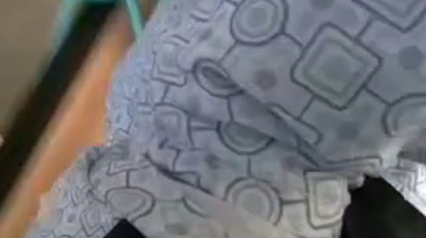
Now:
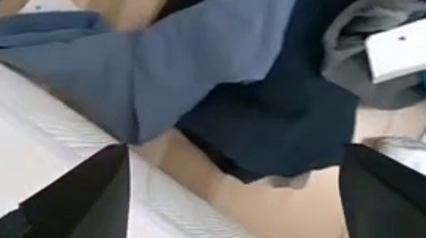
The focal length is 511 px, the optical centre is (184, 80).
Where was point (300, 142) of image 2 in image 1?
out of view
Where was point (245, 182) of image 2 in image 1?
out of view
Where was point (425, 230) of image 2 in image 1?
on the gripper
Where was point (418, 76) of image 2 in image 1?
out of view
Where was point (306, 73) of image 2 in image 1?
out of view
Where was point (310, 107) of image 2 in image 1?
out of view
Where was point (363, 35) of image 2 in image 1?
out of view
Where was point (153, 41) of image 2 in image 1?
out of view
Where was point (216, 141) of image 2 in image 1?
out of view
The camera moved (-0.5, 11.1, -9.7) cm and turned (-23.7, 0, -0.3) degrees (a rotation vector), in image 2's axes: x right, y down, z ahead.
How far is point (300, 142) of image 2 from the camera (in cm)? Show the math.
Match in image 1: out of view, so can't triangulate
Depth by eye: about 29.1 cm
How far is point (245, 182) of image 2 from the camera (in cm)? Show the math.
Match in image 1: out of view, so can't triangulate
Depth by eye: about 33.8 cm
